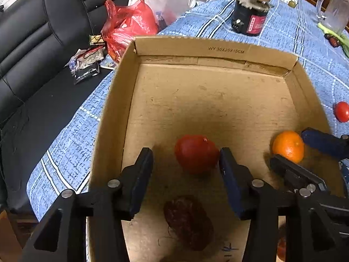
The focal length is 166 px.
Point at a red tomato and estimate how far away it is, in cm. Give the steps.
Location: (197, 154)
Edges: (186, 171), (206, 137)
Apparent span = sqrt((206 - 186)^2 + (171 - 137)^2) = 39 px
Real span: about 2.8 cm
Depth = focal length * real span / apparent span = 166 * 2.8 / 39 = 11.9 cm
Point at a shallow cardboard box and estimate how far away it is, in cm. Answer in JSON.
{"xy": [215, 55], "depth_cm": 17.2}
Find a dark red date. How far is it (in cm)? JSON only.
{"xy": [188, 221], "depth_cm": 8.6}
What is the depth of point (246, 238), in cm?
9.8
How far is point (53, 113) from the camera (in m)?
0.533
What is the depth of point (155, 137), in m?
0.139
